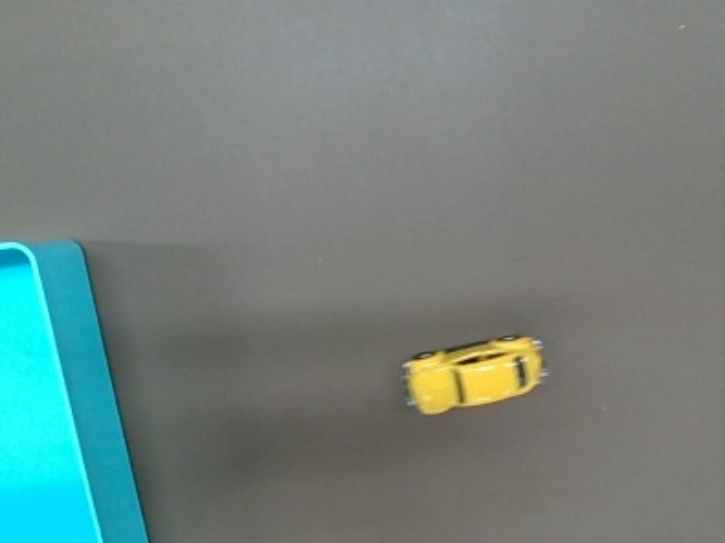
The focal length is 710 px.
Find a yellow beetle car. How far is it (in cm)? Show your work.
Pixel: (492, 371)
Edge pixels: (406, 388), (541, 361)
Apparent span = sqrt((541 - 406)^2 + (388 - 361)^2) = 138 px
Actual span: about 10.3 cm
Distance from the camera = focal length * actual span / apparent span = 710 * 10.3 / 138 = 53.0 cm
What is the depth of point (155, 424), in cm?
58.3
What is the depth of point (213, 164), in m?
0.543
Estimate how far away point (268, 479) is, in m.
0.596
